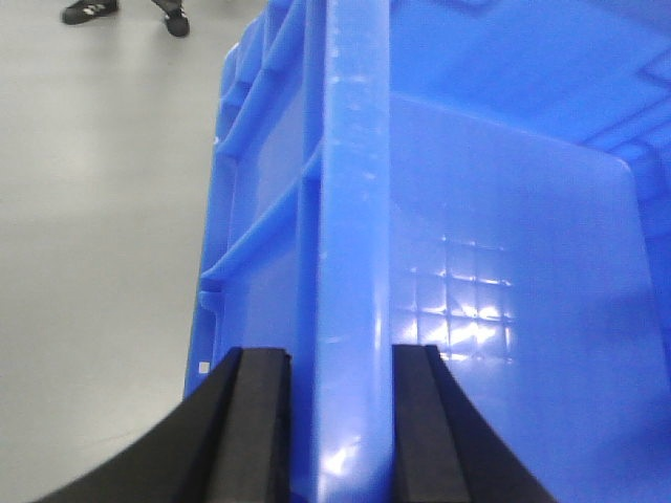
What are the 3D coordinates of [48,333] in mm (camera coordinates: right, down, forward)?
(-614, 236, 1165)

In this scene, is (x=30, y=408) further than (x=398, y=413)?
Yes

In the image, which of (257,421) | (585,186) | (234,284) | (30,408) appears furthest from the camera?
(30,408)

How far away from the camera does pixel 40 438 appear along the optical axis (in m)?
1.093

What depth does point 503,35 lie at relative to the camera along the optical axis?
0.282 metres

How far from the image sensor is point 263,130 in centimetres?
25.9

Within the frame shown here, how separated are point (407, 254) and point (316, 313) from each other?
0.677 ft

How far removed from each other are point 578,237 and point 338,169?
0.305 m

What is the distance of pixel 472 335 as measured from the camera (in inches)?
12.17

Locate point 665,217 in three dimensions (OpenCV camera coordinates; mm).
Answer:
(222, -7, 338)

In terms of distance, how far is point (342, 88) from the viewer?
0.409ft

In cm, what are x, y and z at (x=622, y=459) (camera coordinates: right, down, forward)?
(19.4, 15.0, 33.7)

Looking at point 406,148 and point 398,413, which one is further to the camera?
point 406,148

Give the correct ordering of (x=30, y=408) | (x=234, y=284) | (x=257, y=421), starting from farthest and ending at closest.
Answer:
(x=30, y=408) > (x=234, y=284) > (x=257, y=421)

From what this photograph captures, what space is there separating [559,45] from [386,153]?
0.218 m

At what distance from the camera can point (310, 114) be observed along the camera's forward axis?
0.469 ft

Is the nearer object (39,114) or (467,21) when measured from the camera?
(467,21)

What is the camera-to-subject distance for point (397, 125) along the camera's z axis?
1.074ft

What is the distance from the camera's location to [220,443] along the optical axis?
3.34 inches

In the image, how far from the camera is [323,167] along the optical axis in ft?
0.384

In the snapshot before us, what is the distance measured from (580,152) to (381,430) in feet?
1.162

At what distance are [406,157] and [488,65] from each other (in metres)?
0.071

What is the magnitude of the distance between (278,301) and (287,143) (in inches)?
2.44
